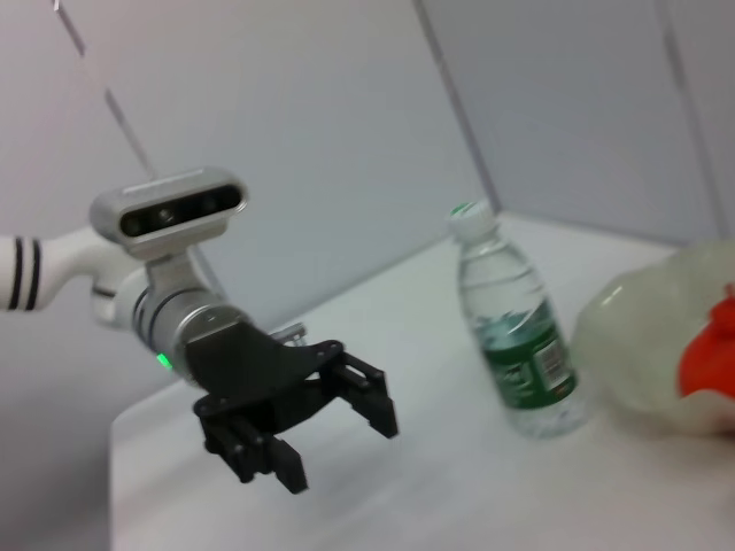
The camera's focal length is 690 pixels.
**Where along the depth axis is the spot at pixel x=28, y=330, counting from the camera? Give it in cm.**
82.1

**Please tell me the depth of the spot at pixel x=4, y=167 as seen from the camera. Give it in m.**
0.785

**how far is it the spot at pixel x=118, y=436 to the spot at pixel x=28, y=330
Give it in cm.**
16.6

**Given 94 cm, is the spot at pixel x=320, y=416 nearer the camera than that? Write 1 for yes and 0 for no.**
1

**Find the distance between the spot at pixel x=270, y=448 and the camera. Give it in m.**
0.370

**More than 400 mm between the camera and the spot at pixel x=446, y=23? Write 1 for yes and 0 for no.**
1

